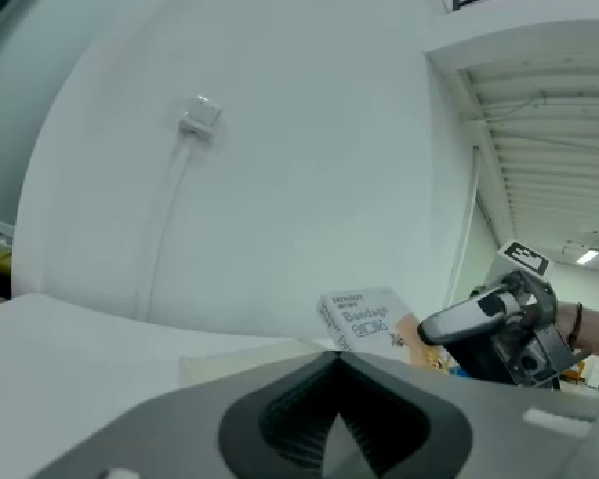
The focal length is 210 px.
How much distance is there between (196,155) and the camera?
0.491 m

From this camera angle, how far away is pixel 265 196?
59.3cm

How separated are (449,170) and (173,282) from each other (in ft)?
5.397

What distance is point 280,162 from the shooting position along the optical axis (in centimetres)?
60.1

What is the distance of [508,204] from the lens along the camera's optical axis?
226.3cm

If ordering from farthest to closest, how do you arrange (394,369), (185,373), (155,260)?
(155,260)
(185,373)
(394,369)

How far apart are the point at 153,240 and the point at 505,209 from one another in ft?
12.776

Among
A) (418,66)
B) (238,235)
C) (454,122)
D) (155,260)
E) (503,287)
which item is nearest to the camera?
(503,287)

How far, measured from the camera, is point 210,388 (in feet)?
0.218

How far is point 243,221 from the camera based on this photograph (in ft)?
1.875

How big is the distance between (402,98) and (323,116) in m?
0.547

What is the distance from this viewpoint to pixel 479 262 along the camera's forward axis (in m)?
2.510

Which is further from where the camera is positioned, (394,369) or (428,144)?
(428,144)

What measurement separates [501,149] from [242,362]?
2.882 meters

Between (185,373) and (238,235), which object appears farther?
(238,235)

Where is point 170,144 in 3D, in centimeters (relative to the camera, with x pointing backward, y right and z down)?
(-45.4, -31.6, -22.6)

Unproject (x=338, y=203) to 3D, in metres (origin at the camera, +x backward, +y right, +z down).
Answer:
(-0.725, 0.138, -0.129)

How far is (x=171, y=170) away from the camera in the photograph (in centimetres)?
46.7

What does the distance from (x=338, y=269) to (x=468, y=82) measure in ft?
5.940

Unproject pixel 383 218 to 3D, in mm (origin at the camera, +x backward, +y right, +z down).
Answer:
(-860, 364, -94)

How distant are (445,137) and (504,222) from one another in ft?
9.060

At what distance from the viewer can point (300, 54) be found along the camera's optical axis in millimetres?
568

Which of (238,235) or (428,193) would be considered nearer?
(238,235)
